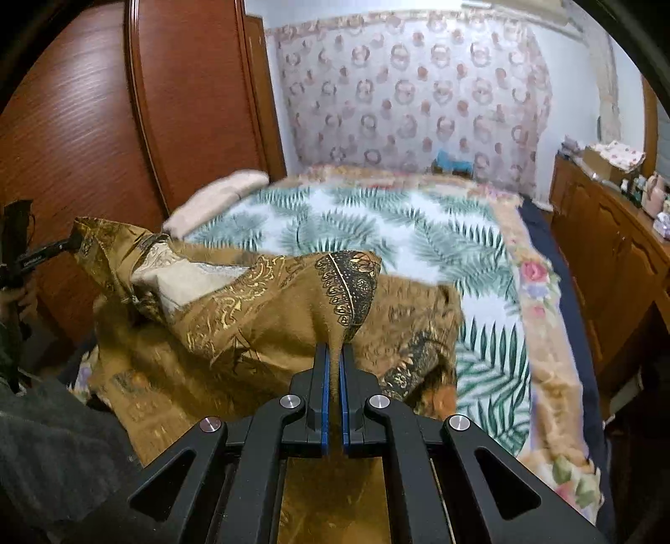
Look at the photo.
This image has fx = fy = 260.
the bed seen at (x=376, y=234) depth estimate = 38.7 cm.
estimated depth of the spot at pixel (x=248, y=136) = 120.4 cm.
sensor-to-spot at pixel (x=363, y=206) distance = 46.6 cm.
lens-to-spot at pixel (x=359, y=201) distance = 48.6 cm.
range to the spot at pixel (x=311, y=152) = 215.3 cm.
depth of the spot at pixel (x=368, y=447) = 6.6 cm.
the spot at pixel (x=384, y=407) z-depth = 7.5 cm.
